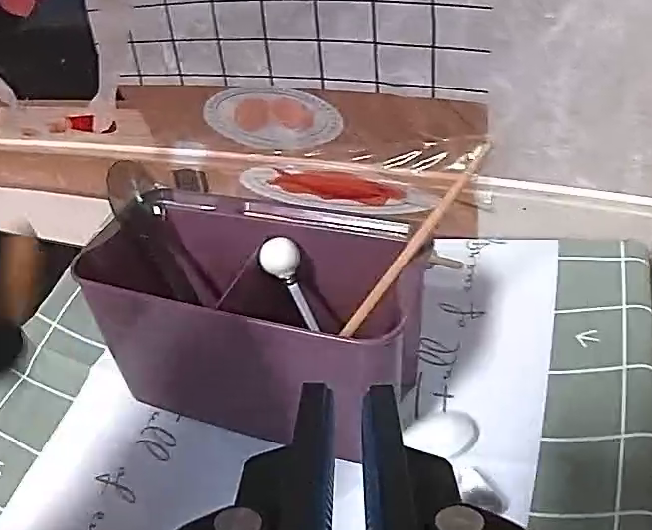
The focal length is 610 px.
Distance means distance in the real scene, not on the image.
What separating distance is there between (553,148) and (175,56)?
29.8 centimetres

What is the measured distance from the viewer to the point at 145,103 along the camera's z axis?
501 millimetres

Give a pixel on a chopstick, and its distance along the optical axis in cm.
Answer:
(407, 252), 30.7 cm

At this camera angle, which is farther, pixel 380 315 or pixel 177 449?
pixel 177 449

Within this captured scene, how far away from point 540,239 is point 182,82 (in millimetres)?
309

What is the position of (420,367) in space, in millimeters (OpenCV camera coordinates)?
(61, 66, 389)

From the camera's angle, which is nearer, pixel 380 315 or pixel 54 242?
pixel 380 315

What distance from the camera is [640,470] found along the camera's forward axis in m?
0.288

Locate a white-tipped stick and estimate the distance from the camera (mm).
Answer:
(287, 275), 343 mm

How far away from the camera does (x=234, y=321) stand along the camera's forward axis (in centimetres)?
29.1

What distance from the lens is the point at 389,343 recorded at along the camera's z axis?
0.274m

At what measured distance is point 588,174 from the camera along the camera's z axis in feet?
1.350

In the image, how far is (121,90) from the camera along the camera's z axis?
0.498 m

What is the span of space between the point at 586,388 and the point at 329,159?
259 millimetres

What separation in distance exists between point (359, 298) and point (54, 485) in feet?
0.744

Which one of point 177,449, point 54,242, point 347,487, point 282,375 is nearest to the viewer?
point 282,375

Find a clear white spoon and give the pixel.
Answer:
[451,435]

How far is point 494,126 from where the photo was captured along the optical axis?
413 millimetres

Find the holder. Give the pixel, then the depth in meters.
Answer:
(243, 355), 0.307 meters

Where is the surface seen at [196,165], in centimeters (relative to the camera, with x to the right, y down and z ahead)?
(-11.1, -8.4, 51.2)

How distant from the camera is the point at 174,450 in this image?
36.0 cm
